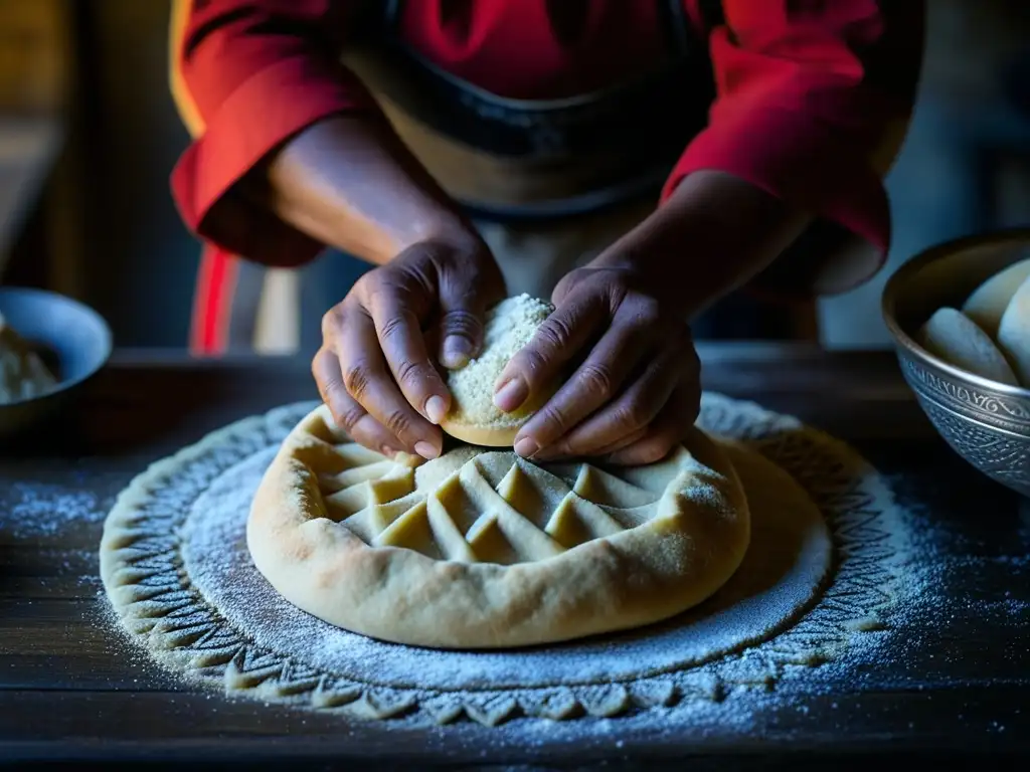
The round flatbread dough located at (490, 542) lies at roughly 85 cm from the camera.
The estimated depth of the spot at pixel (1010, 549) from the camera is 93 cm.
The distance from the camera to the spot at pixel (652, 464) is 92 cm.
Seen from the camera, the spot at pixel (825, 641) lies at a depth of 85 cm.
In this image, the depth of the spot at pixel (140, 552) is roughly 92 cm.
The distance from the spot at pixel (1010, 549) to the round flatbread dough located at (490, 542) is 29 cm.
